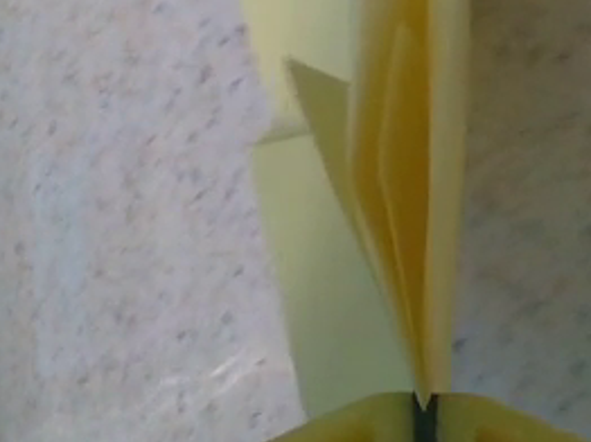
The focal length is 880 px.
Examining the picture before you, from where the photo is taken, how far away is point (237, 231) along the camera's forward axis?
211 mm

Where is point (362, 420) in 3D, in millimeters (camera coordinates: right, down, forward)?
(6, 18, 84)

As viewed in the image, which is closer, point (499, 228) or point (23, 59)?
point (499, 228)

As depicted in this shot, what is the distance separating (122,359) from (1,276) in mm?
114

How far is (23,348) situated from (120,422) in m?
0.094

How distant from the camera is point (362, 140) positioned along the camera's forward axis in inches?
3.72

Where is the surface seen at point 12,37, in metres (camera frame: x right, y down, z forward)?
(-0.093, -0.061, 0.299)

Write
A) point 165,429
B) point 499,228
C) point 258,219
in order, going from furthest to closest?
point 165,429 → point 258,219 → point 499,228

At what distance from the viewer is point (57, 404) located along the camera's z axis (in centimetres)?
37.3

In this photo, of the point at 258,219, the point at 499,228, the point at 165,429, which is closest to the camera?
the point at 499,228

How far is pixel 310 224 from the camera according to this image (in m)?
0.181

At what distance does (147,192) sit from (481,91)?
13.1 cm

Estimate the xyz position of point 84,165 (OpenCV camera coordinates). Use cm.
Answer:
(-6.4, -1.8, 27.9)

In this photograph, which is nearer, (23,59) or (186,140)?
(186,140)

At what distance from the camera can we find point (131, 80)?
234 mm

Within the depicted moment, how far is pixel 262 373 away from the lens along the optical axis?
0.727 ft

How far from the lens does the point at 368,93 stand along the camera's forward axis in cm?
9.6

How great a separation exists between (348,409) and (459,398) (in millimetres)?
11

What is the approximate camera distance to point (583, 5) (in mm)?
114

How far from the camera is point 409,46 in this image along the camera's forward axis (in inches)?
3.97

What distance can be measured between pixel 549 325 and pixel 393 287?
2.18 inches

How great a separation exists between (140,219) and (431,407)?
0.180 meters
